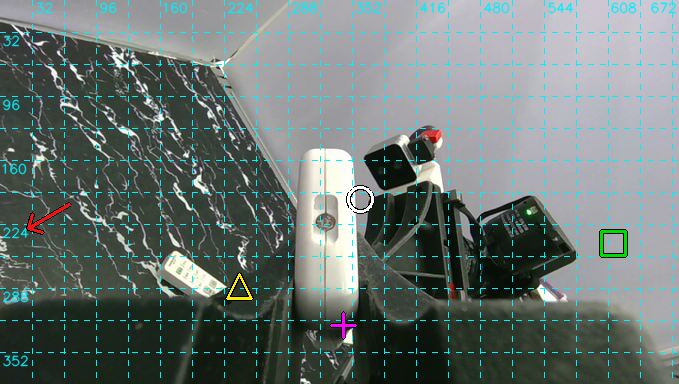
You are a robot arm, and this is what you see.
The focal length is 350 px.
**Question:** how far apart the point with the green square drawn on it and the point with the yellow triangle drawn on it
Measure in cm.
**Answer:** I'd say 80.0 cm.

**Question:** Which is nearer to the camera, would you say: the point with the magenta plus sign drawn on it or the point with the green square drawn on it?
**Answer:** The nearer one is the point with the magenta plus sign drawn on it.

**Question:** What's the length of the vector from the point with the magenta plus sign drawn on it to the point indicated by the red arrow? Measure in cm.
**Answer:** It's about 42.2 cm.

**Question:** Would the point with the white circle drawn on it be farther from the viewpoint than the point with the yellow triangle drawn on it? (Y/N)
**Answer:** Y.

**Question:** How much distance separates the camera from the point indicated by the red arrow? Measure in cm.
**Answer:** 36.2 cm from the camera.

